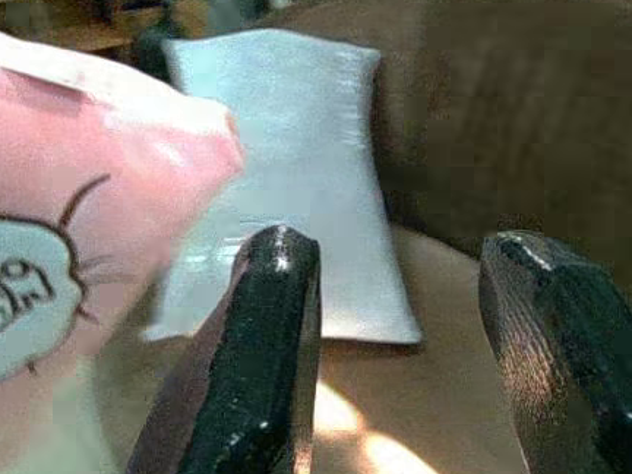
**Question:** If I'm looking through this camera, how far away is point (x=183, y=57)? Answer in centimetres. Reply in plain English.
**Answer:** Measured from the camera, point (x=183, y=57) is 75.2 centimetres away.

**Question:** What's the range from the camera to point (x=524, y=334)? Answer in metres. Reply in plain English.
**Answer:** The estimated depth of point (x=524, y=334) from the camera is 0.081 metres.

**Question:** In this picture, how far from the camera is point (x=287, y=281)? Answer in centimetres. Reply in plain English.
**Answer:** The estimated depth of point (x=287, y=281) from the camera is 7.7 centimetres.

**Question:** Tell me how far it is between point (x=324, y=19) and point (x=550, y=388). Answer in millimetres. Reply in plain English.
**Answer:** In the real scene, point (x=324, y=19) and point (x=550, y=388) are separated by 819 millimetres, point to point.

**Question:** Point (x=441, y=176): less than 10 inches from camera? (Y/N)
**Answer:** N

